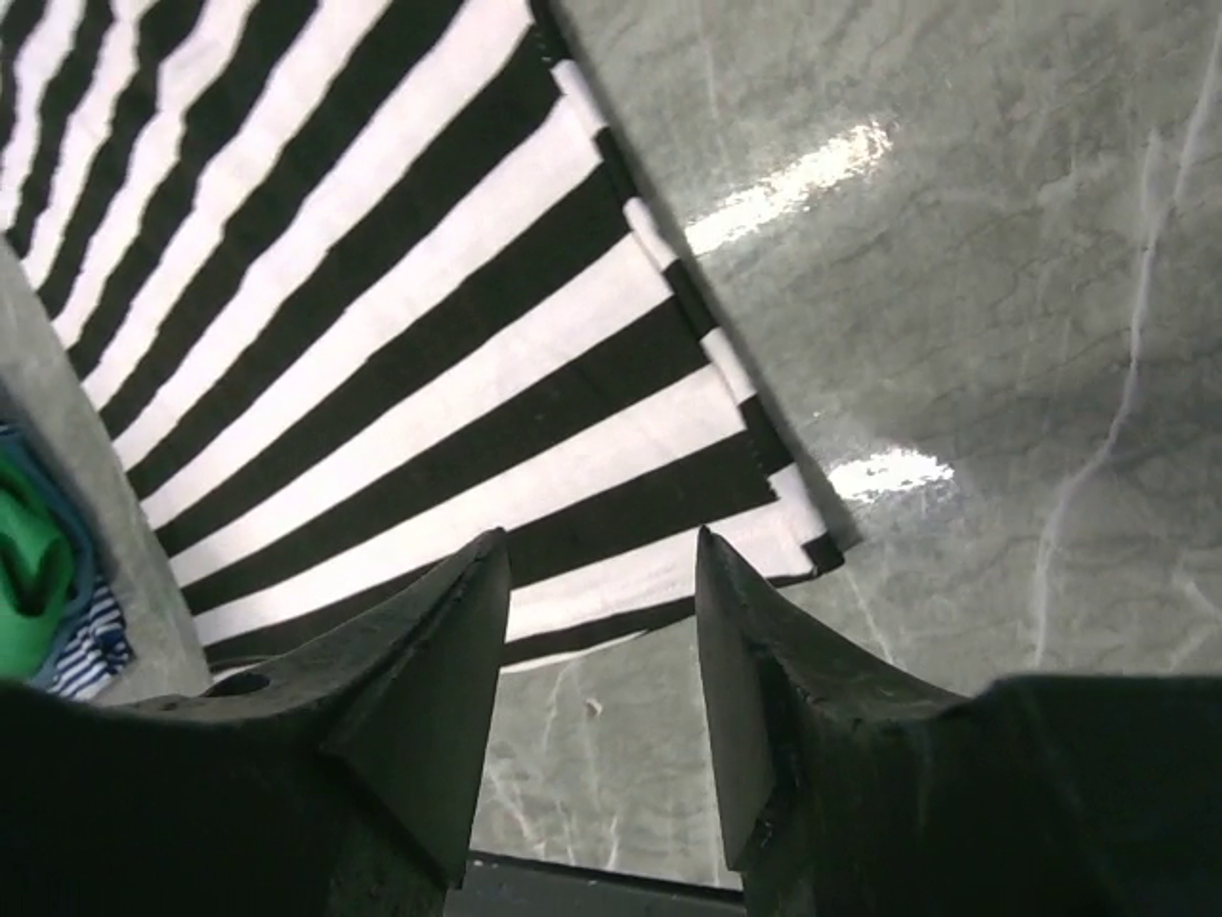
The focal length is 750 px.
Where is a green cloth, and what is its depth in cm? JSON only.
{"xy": [35, 549], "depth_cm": 49.2}
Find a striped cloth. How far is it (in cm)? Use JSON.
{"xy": [371, 304], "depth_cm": 26.0}
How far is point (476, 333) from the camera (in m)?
0.236
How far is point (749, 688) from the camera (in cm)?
8.1
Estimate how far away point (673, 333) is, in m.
0.194
